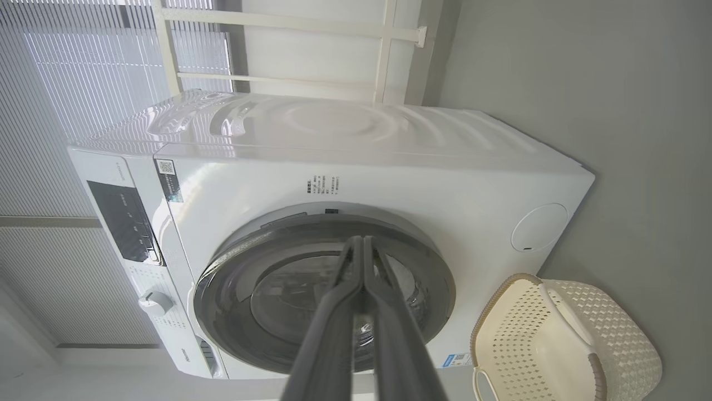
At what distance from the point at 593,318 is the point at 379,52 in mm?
1008

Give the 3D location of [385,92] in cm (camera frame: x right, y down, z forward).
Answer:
(13.3, -43.5, 110.2)

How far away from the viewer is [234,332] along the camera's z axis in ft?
1.620

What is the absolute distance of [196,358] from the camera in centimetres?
57.5

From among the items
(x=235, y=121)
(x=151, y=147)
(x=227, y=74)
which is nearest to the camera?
(x=151, y=147)

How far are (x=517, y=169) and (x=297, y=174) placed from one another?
0.320 metres

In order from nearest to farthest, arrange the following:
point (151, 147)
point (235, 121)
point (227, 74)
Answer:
1. point (151, 147)
2. point (235, 121)
3. point (227, 74)

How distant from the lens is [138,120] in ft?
1.452

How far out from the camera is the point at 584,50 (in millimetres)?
479

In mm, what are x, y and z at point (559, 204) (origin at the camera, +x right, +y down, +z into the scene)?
(334, 7, 432)

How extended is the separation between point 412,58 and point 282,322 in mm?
1006

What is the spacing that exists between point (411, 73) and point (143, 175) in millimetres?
995

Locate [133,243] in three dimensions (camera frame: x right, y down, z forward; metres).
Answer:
(-0.344, 0.068, 0.422)

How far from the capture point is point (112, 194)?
37.5 centimetres

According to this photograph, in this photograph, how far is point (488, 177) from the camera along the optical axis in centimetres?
39.7

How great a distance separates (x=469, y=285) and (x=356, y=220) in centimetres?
30.6

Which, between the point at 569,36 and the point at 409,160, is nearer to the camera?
the point at 409,160

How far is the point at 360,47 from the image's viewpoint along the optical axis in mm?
1008

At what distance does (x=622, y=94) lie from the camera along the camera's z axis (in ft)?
1.342

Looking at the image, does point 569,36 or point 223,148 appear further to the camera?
point 569,36

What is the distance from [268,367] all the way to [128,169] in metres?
0.454

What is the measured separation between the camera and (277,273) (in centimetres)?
45.0

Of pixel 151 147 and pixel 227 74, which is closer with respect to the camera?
pixel 151 147
